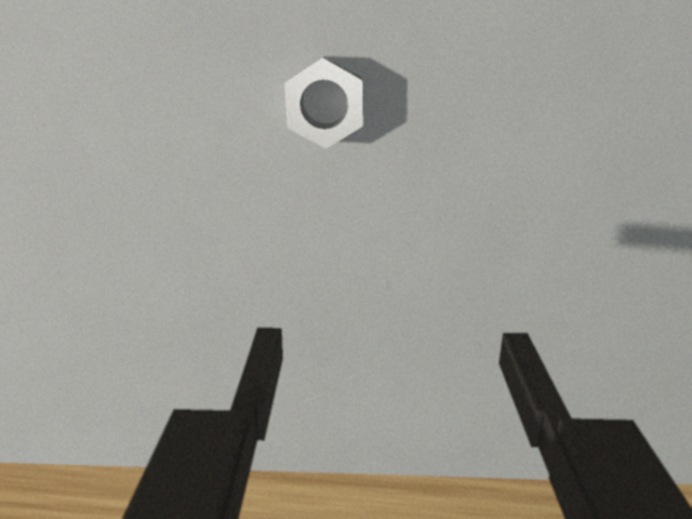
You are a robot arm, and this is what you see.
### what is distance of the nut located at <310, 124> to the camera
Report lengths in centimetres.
About 24.7 cm.

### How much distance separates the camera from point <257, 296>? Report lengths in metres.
About 0.296 m.

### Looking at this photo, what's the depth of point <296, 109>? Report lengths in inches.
About 9.6 in.

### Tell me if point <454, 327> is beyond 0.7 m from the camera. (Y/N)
N.

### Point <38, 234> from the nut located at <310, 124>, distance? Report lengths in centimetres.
About 14.9 cm.

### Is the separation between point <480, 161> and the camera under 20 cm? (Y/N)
N.

